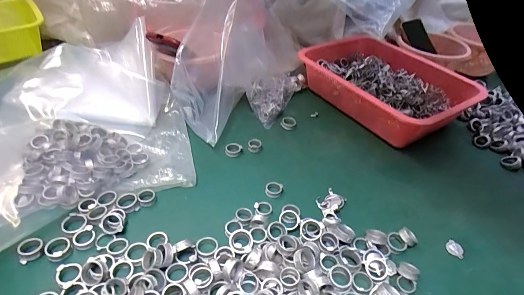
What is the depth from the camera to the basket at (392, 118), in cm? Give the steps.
Opposite edges: (299, 50), (452, 120)
Physical span across the line of sight ≈ 32.7 cm
Span in the image = √((452 - 299)² + (120 - 50)²) = 168 px
Focal length ≈ 330 px
Distance = focal length · physical span / span in the image = 330 · 32.7 / 168 = 64.2 cm
